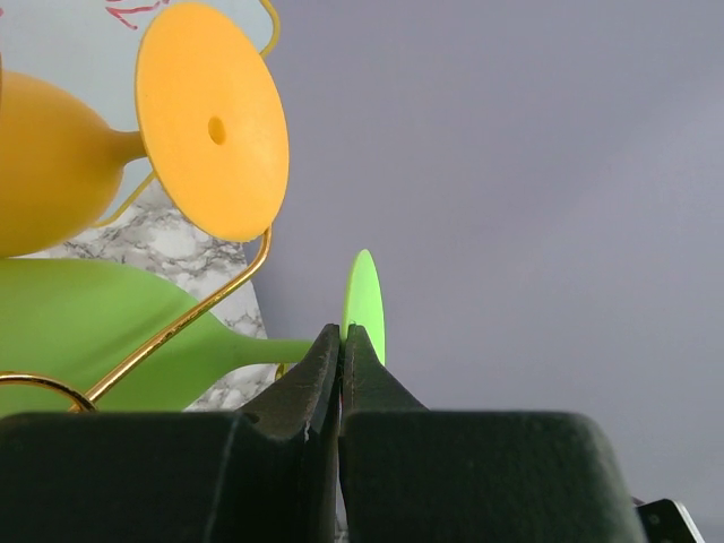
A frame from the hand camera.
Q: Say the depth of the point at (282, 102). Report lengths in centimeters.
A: 67.4 cm.
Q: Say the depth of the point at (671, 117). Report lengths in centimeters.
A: 51.7 cm.
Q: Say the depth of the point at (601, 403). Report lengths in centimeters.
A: 64.8 cm.
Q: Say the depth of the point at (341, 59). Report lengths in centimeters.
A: 63.1 cm.
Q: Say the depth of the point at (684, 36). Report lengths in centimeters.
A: 49.3 cm.
